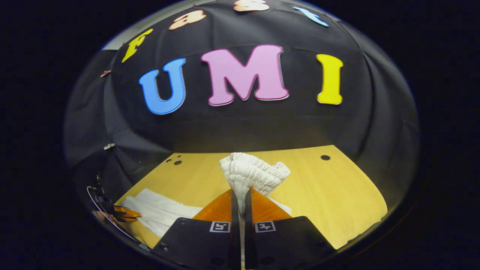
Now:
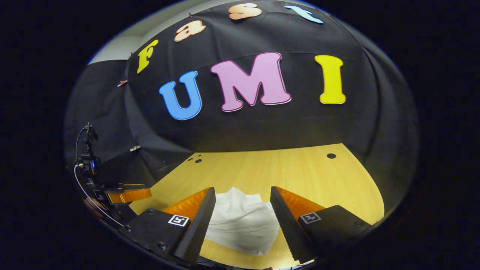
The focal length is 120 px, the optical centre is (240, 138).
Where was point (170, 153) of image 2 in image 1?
[146, 153]
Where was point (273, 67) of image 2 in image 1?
[273, 60]
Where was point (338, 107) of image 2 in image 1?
[334, 107]
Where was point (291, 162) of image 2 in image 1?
[285, 164]
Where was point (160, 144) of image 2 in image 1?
[136, 143]
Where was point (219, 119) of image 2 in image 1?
[204, 114]
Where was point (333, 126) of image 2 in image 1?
[327, 127]
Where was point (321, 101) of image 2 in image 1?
[319, 100]
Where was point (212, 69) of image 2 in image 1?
[203, 57]
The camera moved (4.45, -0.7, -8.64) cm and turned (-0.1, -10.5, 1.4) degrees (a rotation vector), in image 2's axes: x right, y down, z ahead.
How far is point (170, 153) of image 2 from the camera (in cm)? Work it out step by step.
In image 1: (146, 153)
Lens distortion: too large to triangulate
Depth ~ 90.3 cm
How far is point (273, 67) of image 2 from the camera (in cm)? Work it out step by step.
In image 1: (273, 60)
Lens distortion: too large to triangulate
Depth ~ 45.3 cm
